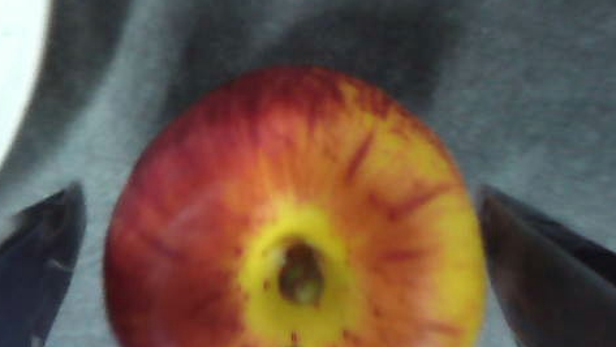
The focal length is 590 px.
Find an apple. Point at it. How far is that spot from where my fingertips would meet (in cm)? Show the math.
Where the fingertips would meet: at (282, 201), depth ≈ 13.4 cm
Apple: at (296, 217), depth ≈ 9.6 cm
Ahead = object depth − fingertip depth = 9.6 − 13.4 = -3.8 cm
Right of the fingertips ≈ 0.2 cm
Down from the fingertips ≈ -0.5 cm
Straight-line distance = √(ahead² + right² + down²) = √((-3.8)² + 0.2² + (-0.5)²) = 3.8 cm
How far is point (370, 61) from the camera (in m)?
0.154
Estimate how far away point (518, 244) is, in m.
0.115
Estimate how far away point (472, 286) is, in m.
0.098
